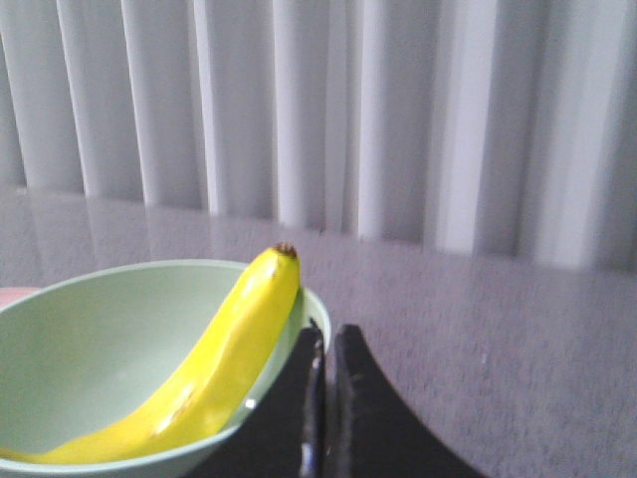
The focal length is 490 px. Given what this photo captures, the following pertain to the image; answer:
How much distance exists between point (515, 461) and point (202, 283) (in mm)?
234

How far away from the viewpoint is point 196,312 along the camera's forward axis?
347 millimetres

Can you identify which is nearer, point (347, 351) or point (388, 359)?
point (347, 351)

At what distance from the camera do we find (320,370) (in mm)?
92

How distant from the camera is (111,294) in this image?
13.23 inches

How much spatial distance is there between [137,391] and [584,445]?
295mm

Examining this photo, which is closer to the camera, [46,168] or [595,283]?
[595,283]

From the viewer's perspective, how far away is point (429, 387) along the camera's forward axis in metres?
0.37

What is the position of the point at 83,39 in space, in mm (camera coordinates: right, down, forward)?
(-387, -306, 795)

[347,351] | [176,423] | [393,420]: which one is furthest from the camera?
[176,423]

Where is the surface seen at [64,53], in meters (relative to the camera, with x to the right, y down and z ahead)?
(-0.431, -0.292, 0.821)

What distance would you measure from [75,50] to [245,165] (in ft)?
1.13

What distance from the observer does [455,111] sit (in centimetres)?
61.4

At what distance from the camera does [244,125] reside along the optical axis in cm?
74.2

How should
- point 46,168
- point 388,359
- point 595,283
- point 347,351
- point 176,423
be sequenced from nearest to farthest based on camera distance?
point 347,351 < point 176,423 < point 388,359 < point 595,283 < point 46,168

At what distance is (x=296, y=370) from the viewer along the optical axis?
0.299 feet

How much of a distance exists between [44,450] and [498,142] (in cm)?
54.6

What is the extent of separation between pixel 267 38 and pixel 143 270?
17.59 inches

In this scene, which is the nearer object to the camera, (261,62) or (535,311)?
(535,311)

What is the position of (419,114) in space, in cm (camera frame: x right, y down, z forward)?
(12.7, -14.9, 63.7)

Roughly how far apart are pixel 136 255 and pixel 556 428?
51.3 centimetres

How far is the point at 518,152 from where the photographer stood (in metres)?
0.60

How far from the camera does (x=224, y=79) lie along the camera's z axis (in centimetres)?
72.3
